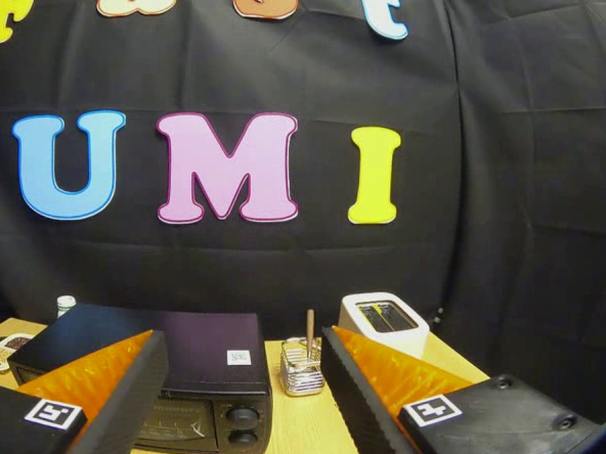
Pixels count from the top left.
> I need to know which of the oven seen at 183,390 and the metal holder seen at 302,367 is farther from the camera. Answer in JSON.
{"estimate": "metal holder"}
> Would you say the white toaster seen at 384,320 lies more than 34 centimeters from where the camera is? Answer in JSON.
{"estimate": true}
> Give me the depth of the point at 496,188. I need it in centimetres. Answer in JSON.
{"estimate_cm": 98.9}
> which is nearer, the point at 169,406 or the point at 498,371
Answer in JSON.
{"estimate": "point at 169,406"}
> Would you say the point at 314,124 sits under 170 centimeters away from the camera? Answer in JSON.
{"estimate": true}
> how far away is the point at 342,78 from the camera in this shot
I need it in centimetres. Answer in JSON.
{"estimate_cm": 90.5}
